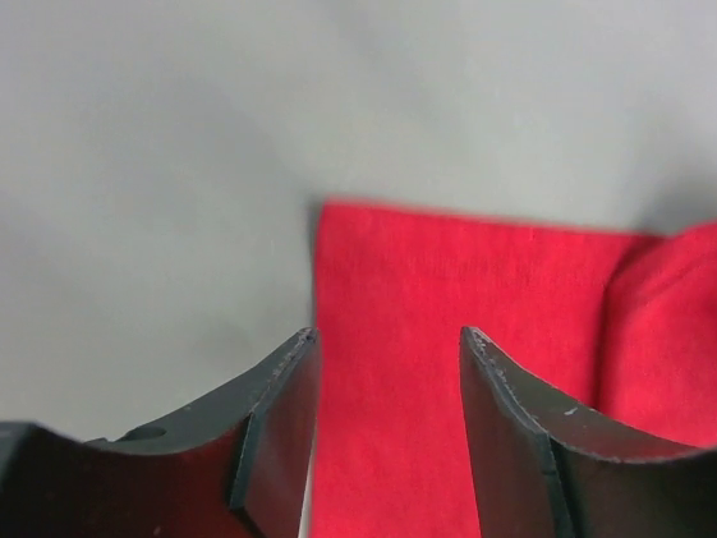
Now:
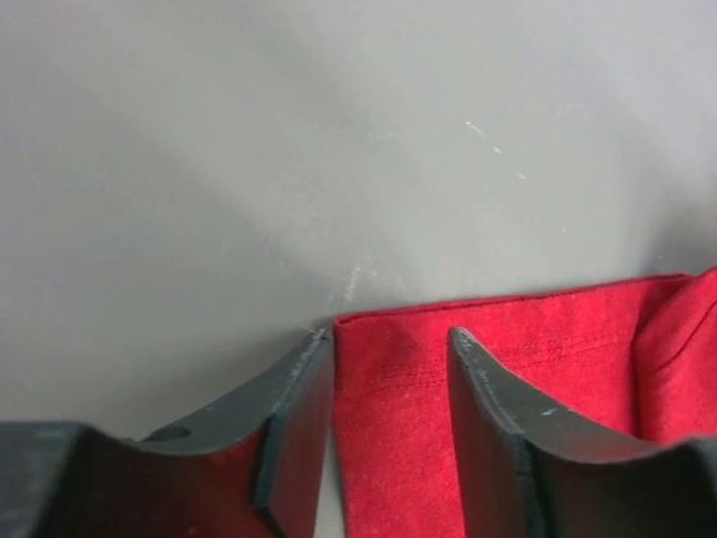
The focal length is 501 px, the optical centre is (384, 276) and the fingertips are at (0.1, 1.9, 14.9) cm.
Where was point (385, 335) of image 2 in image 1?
[365, 230]
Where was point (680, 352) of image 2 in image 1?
[652, 301]
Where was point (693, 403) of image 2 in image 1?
[659, 351]
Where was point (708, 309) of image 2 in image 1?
[685, 266]
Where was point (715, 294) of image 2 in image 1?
[694, 253]
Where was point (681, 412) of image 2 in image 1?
[645, 356]
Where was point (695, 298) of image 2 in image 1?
[672, 253]
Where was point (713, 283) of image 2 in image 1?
[693, 243]
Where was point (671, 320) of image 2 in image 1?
[645, 269]
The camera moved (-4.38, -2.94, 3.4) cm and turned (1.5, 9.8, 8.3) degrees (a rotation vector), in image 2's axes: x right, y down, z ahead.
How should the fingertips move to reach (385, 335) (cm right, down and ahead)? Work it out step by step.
Match in image 1: (365, 230)
Lens distortion: small
With the camera's turn undone = (365, 230) rotated by (-1.5, -9.8, -8.3) degrees = (272, 252)
Shift in x = 272 - 385 = -113 px
Pixels from centre = 272 - 384 = -112 px
Depth = (focal length * move right - pixels from centre * move ahead) / shift = (501 * (-4.38) - (-112) * 3.4) / (-113) = (-2194.38 - (-380.8)) / (-113) = -1813.58 / (-113) = 16.0 cm
Right of the camera = (x - centre x) * depth / focal length = (385 - 384) * 16.0 / 501 = 0.0 cm
Down from the camera = (y - centre y) * depth / focal length = (335 - 276) * 16.0 / 501 = 1.9 cm
Offset = (right, down, depth) - fingertips = (0.0, 1.9, 16.0) - (0.1, 1.9, 14.9) = (-0.1, 0.0, 1.1) cm
Would the fingertips close on that exact spot? maybe
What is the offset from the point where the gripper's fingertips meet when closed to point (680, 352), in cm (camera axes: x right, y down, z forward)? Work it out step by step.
Match in image 1: (652, 301)
Lens distortion: small
With the camera's turn undone = (652, 301) rotated by (-1.5, -9.8, -8.3) degrees = (552, 282)
Shift in x = 552 - 680 = -128 px
Pixels from centre = 552 - 384 = 168 px
Depth = (focal length * move right - pixels from centre * move ahead) / shift = (501 * (-4.38) - 168 * 3.4) / (-128) = (-2194.38 - 571.2) / (-128) = -2765.58 / (-128) = 21.6 cm
Right of the camera = (x - centre x) * depth / focal length = (680 - 384) * 21.6 / 501 = 12.8 cm
Down from the camera = (y - centre y) * depth / focal length = (352 - 276) * 21.6 / 501 = 3.3 cm
Offset = (right, down, depth) - fingertips = (12.8, 3.3, 21.6) - (0.1, 1.9, 14.9) = (12.7, 1.4, 6.7) cm
Would the fingertips close on that exact spot? no
